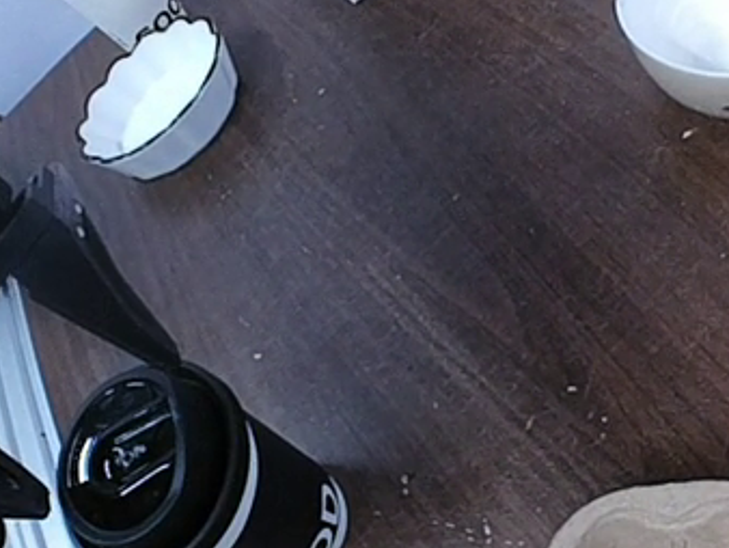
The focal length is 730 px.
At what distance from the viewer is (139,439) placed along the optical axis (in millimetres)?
261

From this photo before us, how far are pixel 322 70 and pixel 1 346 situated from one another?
1.096 feet

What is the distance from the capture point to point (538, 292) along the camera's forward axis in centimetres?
35.5

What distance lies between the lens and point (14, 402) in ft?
1.658

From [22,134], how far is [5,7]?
16.7cm

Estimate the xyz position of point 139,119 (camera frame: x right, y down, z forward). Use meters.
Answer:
(-0.186, -0.127, 0.577)

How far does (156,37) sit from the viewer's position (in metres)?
0.570

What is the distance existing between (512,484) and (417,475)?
0.048m

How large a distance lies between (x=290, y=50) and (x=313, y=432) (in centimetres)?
30.4

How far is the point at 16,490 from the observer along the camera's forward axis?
242 millimetres

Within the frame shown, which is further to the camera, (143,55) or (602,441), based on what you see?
(143,55)

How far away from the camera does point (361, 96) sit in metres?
0.480

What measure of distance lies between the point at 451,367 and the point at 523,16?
242mm

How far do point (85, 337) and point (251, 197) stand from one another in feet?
0.516

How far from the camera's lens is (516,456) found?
1.053 feet

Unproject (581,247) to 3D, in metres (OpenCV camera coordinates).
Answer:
(0.108, -0.014, 0.355)

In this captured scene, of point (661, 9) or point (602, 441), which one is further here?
point (661, 9)

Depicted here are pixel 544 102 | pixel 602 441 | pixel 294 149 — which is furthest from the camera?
pixel 294 149

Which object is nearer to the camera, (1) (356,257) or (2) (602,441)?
(2) (602,441)

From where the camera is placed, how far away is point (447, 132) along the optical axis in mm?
431

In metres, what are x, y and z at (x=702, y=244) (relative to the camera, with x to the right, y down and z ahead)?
(0.161, -0.015, 0.326)

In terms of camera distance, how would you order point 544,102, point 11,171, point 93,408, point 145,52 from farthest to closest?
point 11,171 > point 145,52 > point 544,102 > point 93,408

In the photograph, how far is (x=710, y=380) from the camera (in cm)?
29.5
